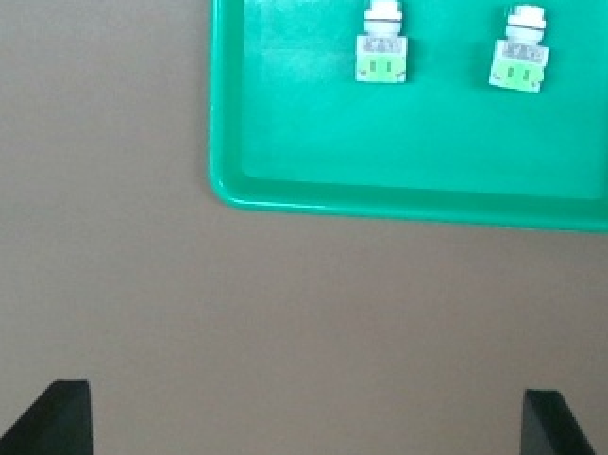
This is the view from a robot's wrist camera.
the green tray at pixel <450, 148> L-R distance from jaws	Right 8.6 cm
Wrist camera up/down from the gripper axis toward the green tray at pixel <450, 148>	Up
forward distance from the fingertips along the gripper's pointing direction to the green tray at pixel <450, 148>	42.3 cm
